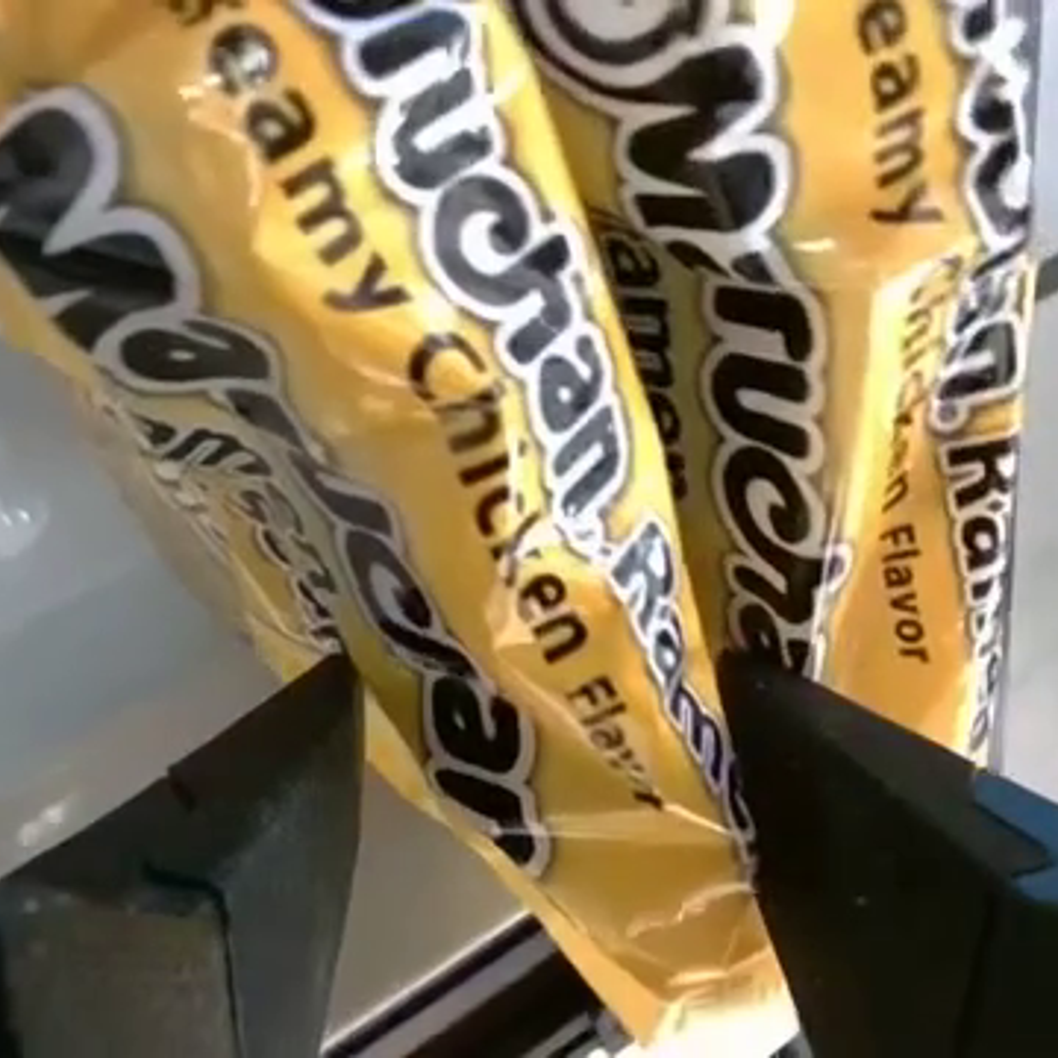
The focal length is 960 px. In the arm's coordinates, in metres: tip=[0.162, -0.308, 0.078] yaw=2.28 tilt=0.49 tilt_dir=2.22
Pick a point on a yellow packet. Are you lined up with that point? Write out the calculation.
Yellow packet: pixel (477, 630)
Where the gripper would land: (559, 692)
Error right in the picture ≈ -0.021 m
Error up in the picture ≈ 0.022 m
Picture right, in the arm's axes = (cos(yaw), sin(yaw)) = (cos(2.28), sin(2.28)) = (-0.651, 0.759)
Picture up, in the arm's axes = (-sin(yaw), cos(yaw)) = (-0.759, -0.651)
Move = error right · picture right + error up · picture up = -0.021 · (-0.651, 0.759) + 0.022 · (-0.759, -0.651) = (-0.003, -0.030) m
Goal = tip + move = (0.162, -0.308) + (-0.003, -0.030) = (0.159, -0.338) m
Distance to move = √((-0.003)² + (-0.030)²) = 0.030 m
Lined up (within 0.02 m)? 0.030 ≥ 0.02, so no
